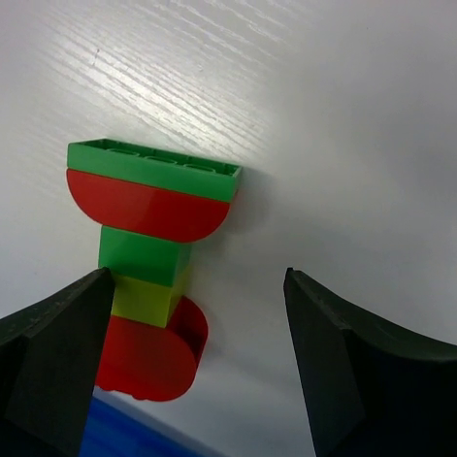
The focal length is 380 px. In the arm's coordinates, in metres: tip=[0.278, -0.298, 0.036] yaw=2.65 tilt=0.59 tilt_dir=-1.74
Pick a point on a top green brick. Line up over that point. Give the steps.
Top green brick: pixel (199, 177)
Going straight down, the gripper lands at: (212, 255)
Gap right in the image ≈ 0.002 m
Gap up in the image ≈ 0.042 m
Image right, in the arm's axes = (cos(yaw), sin(yaw)) = (cos(2.65), sin(2.65)) = (-0.882, 0.472)
Image up, in the arm's axes = (-sin(yaw), cos(yaw)) = (-0.472, -0.882)
Move = gap right × image right + gap up × image up = 0.002 × (-0.882, 0.472) + 0.042 × (-0.472, -0.882) = (-0.022, -0.036) m
Target = tip + move = (0.278, -0.298) + (-0.022, -0.036) = (0.256, -0.334) m
Distance to move = √((-0.022)² + (-0.036)²) = 0.042 m
Lined up already (within 0.02 m)? 0.042 ≥ 0.02, so no
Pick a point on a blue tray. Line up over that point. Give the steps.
Blue tray: pixel (117, 440)
Going straight down, the gripper lands at: (212, 255)
Gap right in the image ≈ -0.047 m
Gap up in the image ≈ -0.098 m
Image right, in the arm's axes = (cos(yaw), sin(yaw)) = (cos(2.65), sin(2.65)) = (-0.882, 0.472)
Image up, in the arm's axes = (-sin(yaw), cos(yaw)) = (-0.472, -0.882)
Move = gap right × image right + gap up × image up = -0.047 × (-0.882, 0.472) + (-0.098) × (-0.472, -0.882) = (0.088, 0.064) m
Target = tip + move = (0.278, -0.298) + (0.088, 0.064) = (0.366, -0.234) m
Distance to move = √(0.088² + 0.064²) = 0.109 m
Lined up already (within 0.02 m)? 0.109 ≥ 0.02, so no
